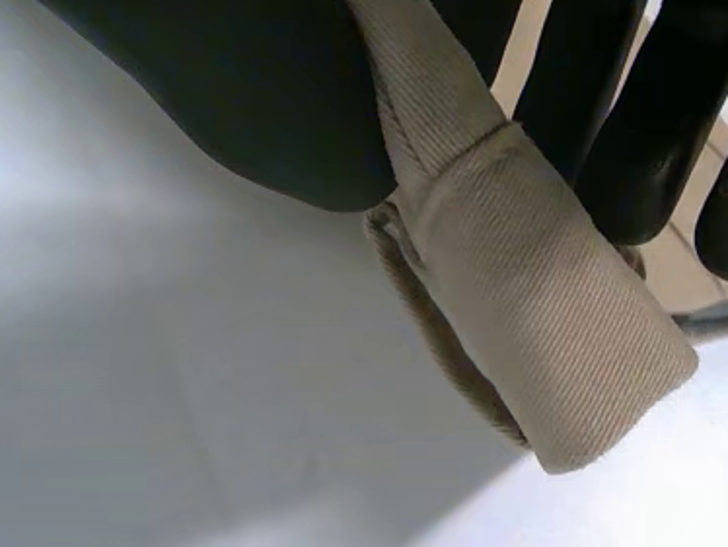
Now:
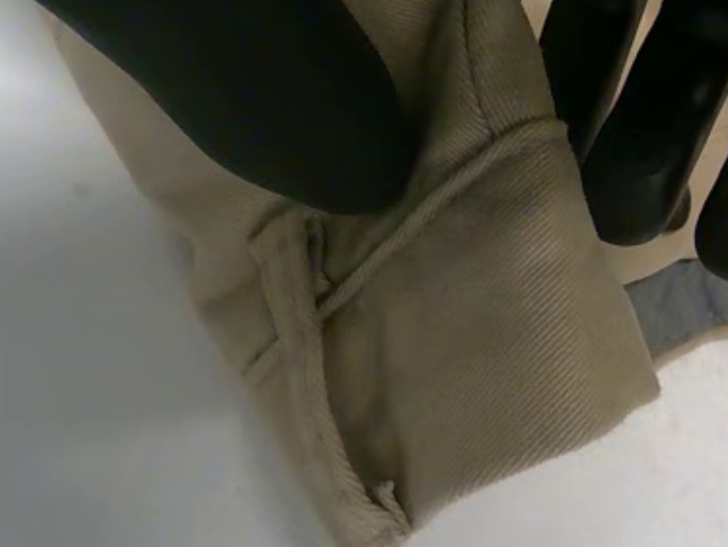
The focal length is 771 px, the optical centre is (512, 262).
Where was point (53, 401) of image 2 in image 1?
out of view
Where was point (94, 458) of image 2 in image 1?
out of view
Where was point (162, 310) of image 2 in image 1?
out of view
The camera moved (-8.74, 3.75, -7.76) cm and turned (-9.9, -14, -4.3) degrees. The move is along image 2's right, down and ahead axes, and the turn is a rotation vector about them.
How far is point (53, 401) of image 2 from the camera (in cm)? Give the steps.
Same point in image 1: out of view, so can't triangulate
Depth ≈ 12.8 cm
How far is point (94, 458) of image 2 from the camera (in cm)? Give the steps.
Same point in image 1: out of view, so can't triangulate
Depth ≈ 12.8 cm
